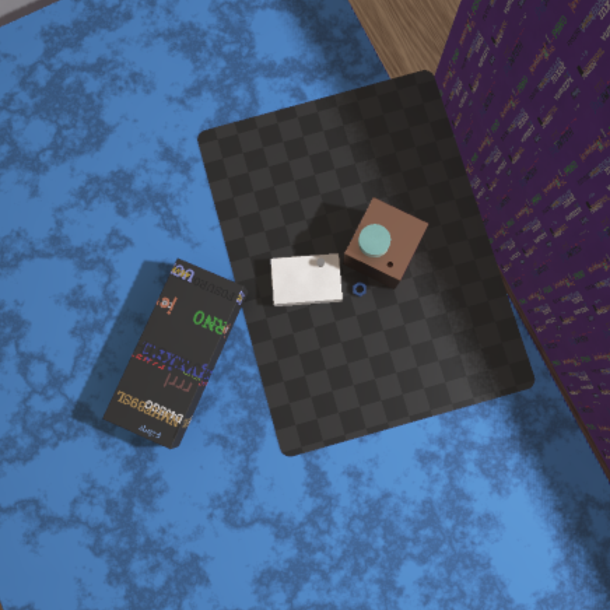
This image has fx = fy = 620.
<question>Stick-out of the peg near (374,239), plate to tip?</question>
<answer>1.2 cm</answer>
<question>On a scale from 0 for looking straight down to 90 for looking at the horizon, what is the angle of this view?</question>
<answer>8°</answer>
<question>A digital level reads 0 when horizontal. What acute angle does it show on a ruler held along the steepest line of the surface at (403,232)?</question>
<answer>0°</answer>
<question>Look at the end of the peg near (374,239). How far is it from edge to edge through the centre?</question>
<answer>3.0 cm</answer>
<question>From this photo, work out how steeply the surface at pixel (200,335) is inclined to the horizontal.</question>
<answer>0°</answer>
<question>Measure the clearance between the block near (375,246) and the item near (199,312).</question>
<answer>10.2 cm</answer>
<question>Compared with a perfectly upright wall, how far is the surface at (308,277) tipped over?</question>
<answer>90°</answer>
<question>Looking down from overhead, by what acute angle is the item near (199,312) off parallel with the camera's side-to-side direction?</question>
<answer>67°</answer>
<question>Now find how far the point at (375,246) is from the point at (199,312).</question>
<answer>18.2 cm</answer>
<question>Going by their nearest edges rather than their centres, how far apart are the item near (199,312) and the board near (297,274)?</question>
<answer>2.6 cm</answer>
